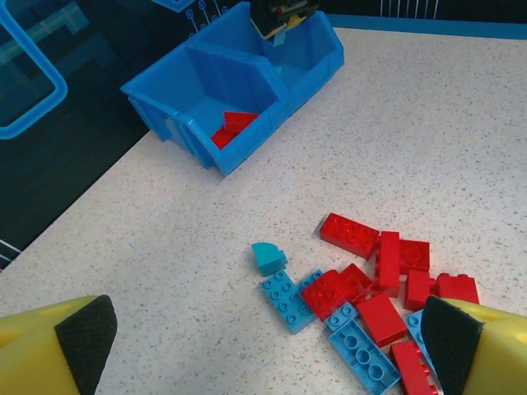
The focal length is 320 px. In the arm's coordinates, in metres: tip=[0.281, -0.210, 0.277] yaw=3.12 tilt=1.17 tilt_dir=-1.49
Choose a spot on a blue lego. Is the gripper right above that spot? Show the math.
Blue lego: pixel (377, 374)
Where the gripper would land: below the image
Error right in the image ~ 0.041 m
Error up in the image ~ 0.027 m
Image right, in the arm's axes = (cos(yaw), sin(yaw)) = (cos(3.12), sin(3.12)) = (-1.000, 0.022)
Image up, in the arm's axes = (-sin(yaw), cos(yaw)) = (-0.022, -1.000)
Move = error right * image right + error up * image up = 0.041 * (-1.000, 0.022) + 0.027 * (-0.022, -1.000) = (-0.042, -0.026) m
Goal = tip + move = (0.281, -0.210) + (-0.042, -0.026) = (0.239, -0.236) m
Length of the move = sqrt((-0.042)**2 + (-0.026)**2) = 0.049 m
Lined up (within 0.02 m)? 0.049 >= 0.02, so no
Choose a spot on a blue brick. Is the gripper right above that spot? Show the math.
Blue brick: pixel (347, 313)
Where the gripper would land: below the image
Error right in the image ~ 0.022 m
Error up in the image ~ 0.081 m
Image right, in the arm's axes = (cos(yaw), sin(yaw)) = (cos(3.12), sin(3.12)) = (-1.000, 0.022)
Image up, in the arm's axes = (-sin(yaw), cos(yaw)) = (-0.022, -1.000)
Move = error right * image right + error up * image up = 0.022 * (-1.000, 0.022) + 0.081 * (-0.022, -1.000) = (-0.024, -0.081) m
Goal = tip + move = (0.281, -0.210) + (-0.024, -0.081) = (0.257, -0.291) m
Length of the move = sqrt((-0.024)**2 + (-0.081)**2) = 0.084 m
Lined up (within 0.02 m)? 0.084 >= 0.02, so no
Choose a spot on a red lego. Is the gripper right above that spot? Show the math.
Red lego: pixel (342, 232)
Where the gripper would land: below the image
Error right in the image ~ 0.031 m
Error up in the image ~ 0.175 m
Image right, in the arm's axes = (cos(yaw), sin(yaw)) = (cos(3.12), sin(3.12)) = (-1.000, 0.022)
Image up, in the arm's axes = (-sin(yaw), cos(yaw)) = (-0.022, -1.000)
Move = error right * image right + error up * image up = 0.031 * (-1.000, 0.022) + 0.175 * (-0.022, -1.000) = (-0.035, -0.174) m
Goal = tip + move = (0.281, -0.210) + (-0.035, -0.174) = (0.246, -0.384) m
Length of the move = sqrt((-0.035)**2 + (-0.174)**2) = 0.177 m
Lined up (within 0.02 m)? 0.177 >= 0.02, so no
